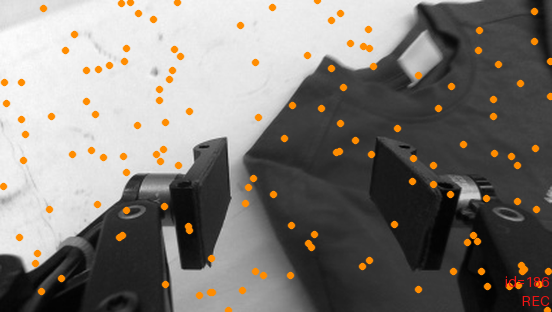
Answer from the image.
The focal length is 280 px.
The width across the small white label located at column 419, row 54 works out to 2.8 centimetres.
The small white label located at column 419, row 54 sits 18.9 centimetres from the camera.
